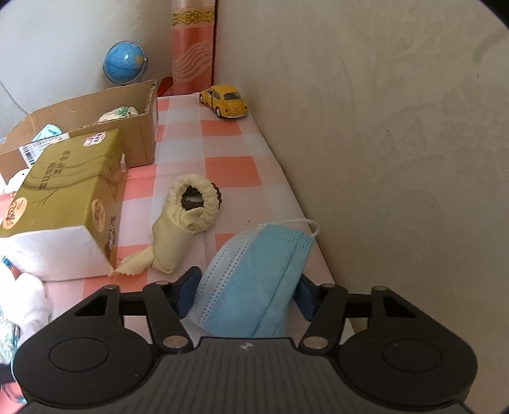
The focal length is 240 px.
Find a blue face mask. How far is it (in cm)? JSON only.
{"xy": [244, 294], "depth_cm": 11.4}
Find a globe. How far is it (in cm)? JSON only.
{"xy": [124, 66], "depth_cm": 76.8}
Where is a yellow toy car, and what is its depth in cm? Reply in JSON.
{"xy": [223, 99], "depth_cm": 33.5}
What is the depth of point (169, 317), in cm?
6.8
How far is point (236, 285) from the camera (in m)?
0.12
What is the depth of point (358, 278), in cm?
15.6
